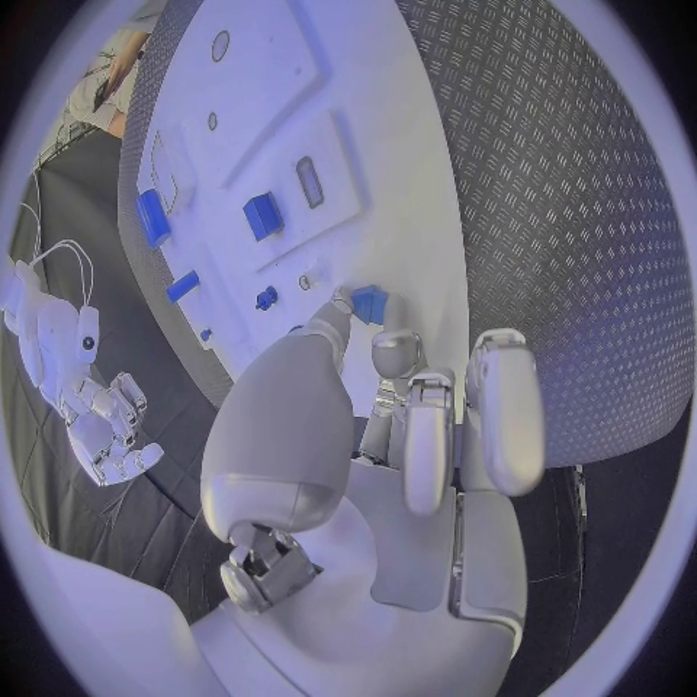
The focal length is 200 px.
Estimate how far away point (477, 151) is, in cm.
6.7
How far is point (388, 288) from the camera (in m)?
0.119
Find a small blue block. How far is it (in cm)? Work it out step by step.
Position in the image: (265, 218)
Endpoints: (255, 196), (270, 233)
Apparent span = √((270 - 255)² + (233 - 196)²) = 40 px
Real span ≈ 2.2 cm
Distance = focal length × real span / apparent span = 200 × 2.2 / 40 = 11.0 cm
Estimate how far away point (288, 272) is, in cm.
13.9
